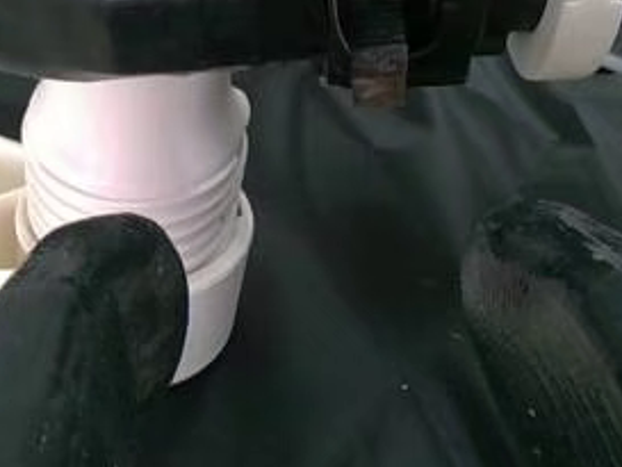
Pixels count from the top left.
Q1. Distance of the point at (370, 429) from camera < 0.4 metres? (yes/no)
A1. yes

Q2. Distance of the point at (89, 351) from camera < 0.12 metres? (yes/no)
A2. yes

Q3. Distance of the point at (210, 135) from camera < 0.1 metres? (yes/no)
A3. no

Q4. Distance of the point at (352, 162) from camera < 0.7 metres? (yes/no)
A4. yes

